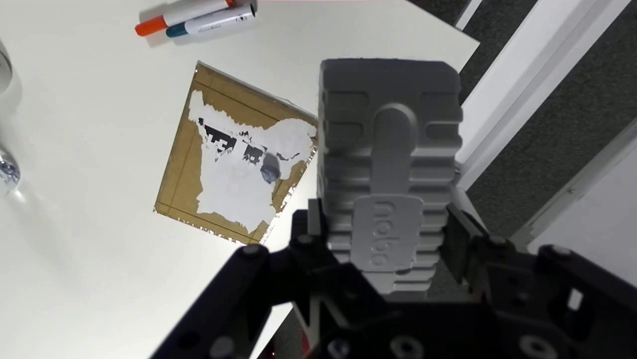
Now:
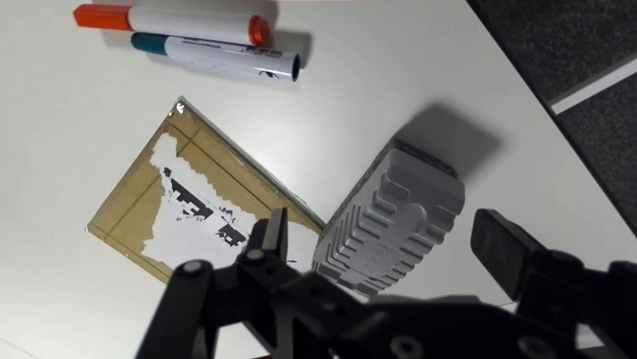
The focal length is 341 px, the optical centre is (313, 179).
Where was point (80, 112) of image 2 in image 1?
[140, 103]
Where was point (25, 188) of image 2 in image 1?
[105, 194]
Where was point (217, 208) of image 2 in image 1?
[238, 134]
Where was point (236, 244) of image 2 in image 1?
[258, 161]
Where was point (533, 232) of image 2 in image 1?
[410, 53]
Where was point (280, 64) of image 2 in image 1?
[244, 9]
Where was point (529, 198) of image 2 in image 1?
[395, 32]
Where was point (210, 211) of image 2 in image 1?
[234, 140]
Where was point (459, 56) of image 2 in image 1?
out of view
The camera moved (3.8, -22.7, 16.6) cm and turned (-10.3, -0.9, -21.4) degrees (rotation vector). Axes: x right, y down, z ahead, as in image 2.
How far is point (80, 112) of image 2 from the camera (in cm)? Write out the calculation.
Match in image 1: (140, 103)
Lens distortion: small
Without the rotation = (140, 103) rotated by (10.3, 0.9, 21.4) degrees = (188, -25)
Parallax in y = -25 - 112 = -137 px
Pixels from centre = -25 - 179 = -204 px
Depth = (focal length * move down - pixels from centre * move ahead) / parallax = (341 * (-22.7) - (-204) * 16.6) / (-137) = (-7740.7 - (-3386.4)) / (-137) = -4354.3 / (-137) = 31.8 cm
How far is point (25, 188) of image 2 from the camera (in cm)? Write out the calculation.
Match in image 1: (105, 194)
Lens distortion: small
Without the rotation = (105, 194) rotated by (10.3, 0.9, 21.4) degrees = (127, 56)
Parallax in y = 56 - 188 = -132 px
Pixels from centre = 56 - 179 = -123 px
Depth = (focal length * move down - pixels from centre * move ahead) / parallax = (341 * (-22.7) - (-123) * 16.6) / (-132) = (-7740.7 - (-2041.8)) / (-132) = -5698.9 / (-132) = 43.2 cm
